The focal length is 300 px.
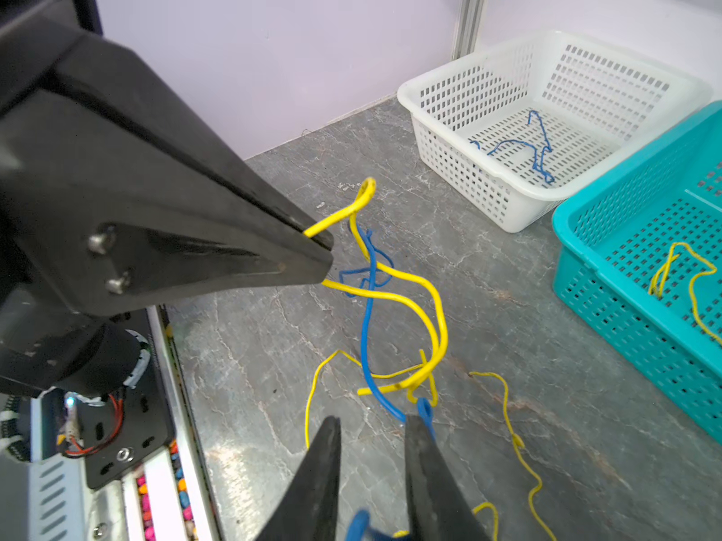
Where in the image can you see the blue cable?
[366, 327]

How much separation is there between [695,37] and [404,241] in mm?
471

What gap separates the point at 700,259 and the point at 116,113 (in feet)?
1.77

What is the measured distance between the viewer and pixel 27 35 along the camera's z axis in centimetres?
6.8

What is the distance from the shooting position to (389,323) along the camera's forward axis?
0.34 metres

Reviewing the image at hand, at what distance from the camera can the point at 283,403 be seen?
30.9cm

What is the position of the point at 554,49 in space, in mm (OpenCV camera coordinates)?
(332, -356, 497)

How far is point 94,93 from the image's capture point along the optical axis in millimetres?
72

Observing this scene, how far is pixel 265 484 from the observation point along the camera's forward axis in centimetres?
27.5

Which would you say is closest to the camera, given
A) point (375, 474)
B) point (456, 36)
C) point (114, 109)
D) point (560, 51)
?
point (114, 109)

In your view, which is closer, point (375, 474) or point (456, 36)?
point (375, 474)

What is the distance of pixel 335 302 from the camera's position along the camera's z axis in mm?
363

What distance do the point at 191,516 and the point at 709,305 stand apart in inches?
21.89

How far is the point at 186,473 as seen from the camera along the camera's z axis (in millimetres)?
284

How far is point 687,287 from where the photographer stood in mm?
336

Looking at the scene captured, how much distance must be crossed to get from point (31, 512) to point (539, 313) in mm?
508

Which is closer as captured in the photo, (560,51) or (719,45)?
(719,45)

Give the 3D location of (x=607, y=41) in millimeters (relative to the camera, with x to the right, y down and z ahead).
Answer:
(397, -346, 463)
